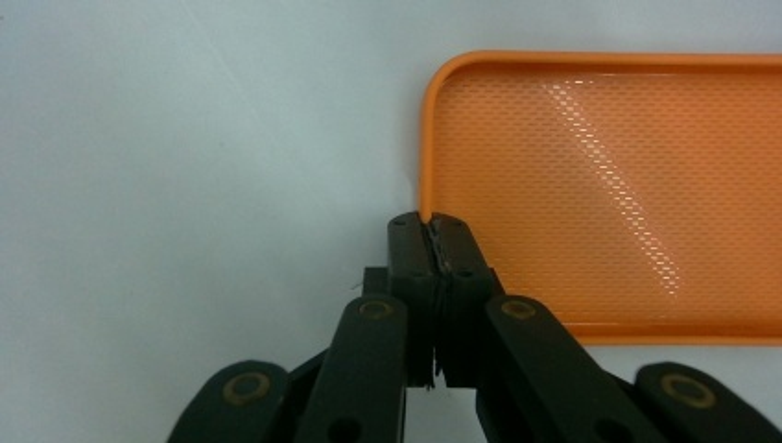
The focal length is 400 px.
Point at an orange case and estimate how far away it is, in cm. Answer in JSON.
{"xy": [602, 155], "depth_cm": 10.9}
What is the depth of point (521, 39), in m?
0.11
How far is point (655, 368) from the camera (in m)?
0.06
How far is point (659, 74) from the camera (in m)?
0.11
